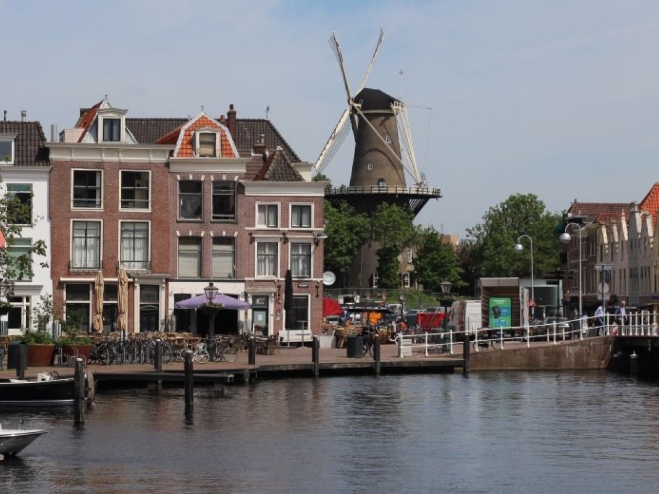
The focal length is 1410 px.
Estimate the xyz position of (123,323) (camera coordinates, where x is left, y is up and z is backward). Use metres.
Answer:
(10.02, -3.75, -68.32)

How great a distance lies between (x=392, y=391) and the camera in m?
55.6

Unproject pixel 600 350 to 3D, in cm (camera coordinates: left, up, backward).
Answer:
(-1336, -510, -6953)

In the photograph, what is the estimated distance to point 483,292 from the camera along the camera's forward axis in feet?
261

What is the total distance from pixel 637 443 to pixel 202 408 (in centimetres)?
1522

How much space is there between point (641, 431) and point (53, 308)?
3731cm

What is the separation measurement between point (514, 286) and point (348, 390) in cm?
2584

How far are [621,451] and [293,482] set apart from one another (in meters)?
10.3

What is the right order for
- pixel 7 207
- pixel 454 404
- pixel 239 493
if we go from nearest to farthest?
pixel 239 493, pixel 454 404, pixel 7 207

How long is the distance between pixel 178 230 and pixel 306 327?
8951mm

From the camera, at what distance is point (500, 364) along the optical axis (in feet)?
221

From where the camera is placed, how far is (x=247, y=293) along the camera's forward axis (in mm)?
77426

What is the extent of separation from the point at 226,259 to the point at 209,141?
6633 millimetres

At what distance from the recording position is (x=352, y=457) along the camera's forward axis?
36.2 m

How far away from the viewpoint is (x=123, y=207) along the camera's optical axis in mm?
75919

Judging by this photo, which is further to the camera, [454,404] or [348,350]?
[348,350]

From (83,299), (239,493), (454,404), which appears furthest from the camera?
(83,299)

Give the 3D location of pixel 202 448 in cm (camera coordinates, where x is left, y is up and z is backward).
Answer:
(335, -533, -3710)

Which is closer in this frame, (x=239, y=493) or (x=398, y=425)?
(x=239, y=493)

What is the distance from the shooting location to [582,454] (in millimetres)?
37076

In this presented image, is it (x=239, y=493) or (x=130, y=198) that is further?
(x=130, y=198)

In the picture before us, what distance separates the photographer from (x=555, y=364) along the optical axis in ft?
225

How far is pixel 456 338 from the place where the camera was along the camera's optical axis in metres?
77.8
